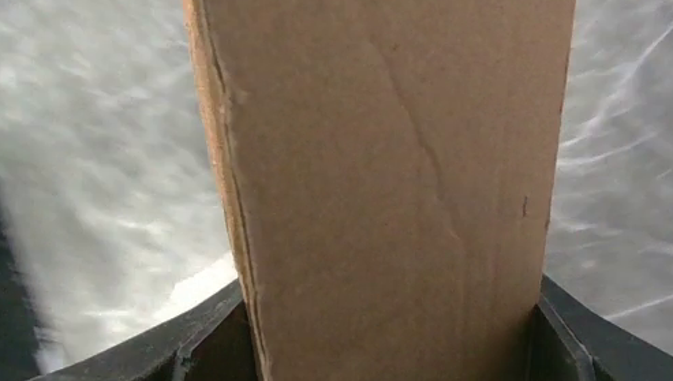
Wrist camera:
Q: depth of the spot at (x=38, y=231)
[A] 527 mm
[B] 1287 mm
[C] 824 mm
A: A
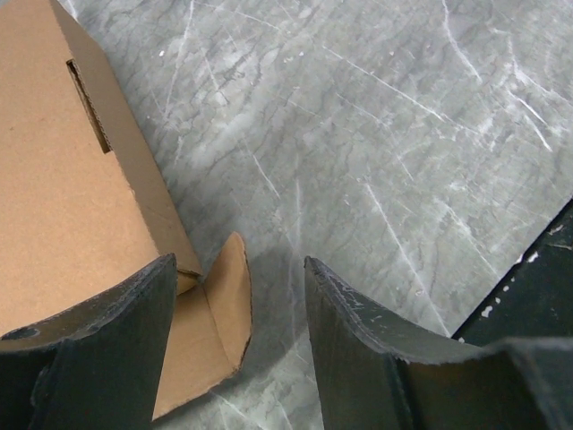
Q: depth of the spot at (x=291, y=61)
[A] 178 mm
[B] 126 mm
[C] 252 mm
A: C
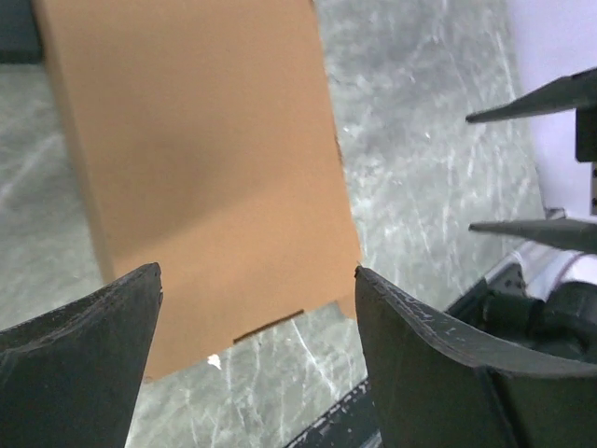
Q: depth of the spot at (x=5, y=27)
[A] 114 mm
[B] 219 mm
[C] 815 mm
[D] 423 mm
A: B
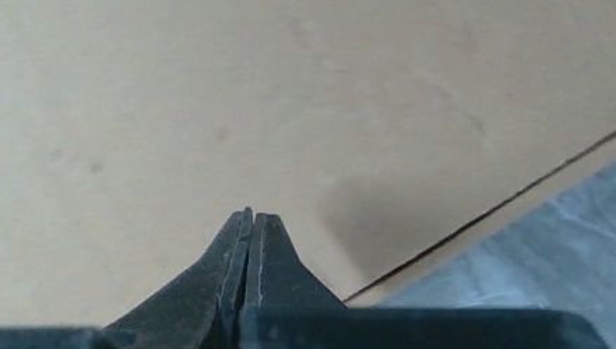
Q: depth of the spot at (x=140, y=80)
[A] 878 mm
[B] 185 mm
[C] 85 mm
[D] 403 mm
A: B
